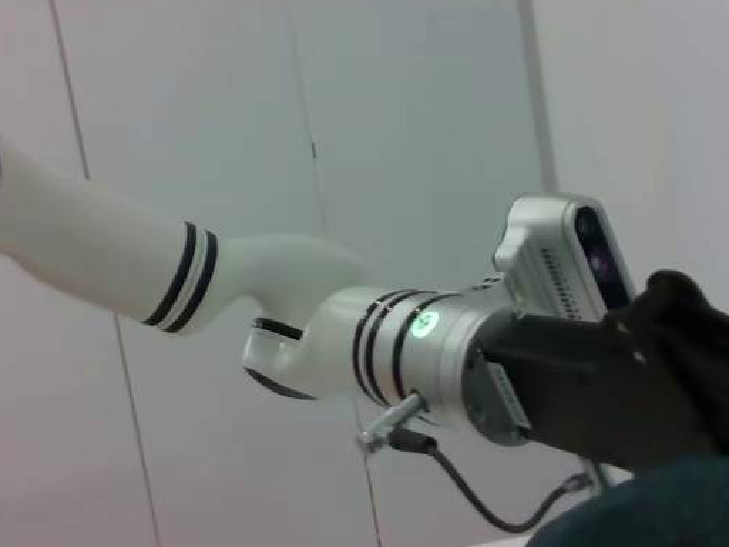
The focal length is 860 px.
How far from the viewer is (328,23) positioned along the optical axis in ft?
3.79

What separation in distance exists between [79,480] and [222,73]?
61.3cm

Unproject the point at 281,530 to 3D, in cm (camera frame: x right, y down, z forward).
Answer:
(-12.1, 37.6, 127.6)

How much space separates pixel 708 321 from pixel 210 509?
3.574ft

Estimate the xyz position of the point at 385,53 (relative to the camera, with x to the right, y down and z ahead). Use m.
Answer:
(0.028, -0.297, 1.162)

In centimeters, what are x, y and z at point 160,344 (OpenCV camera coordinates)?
(-28.6, 9.9, 122.2)

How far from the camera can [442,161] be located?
1183mm

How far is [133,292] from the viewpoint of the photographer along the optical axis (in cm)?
42.4

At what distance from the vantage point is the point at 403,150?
118.0 cm

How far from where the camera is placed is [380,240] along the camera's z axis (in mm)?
1195

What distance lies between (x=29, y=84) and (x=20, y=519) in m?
0.61

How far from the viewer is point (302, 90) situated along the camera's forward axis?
3.828 feet

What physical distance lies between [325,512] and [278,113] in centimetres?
57.6

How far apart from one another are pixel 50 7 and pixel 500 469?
883mm

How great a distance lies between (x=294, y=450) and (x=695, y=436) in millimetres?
1004

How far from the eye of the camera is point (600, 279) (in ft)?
1.39

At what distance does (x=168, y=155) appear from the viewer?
1.17 meters

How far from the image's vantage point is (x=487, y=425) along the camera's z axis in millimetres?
357
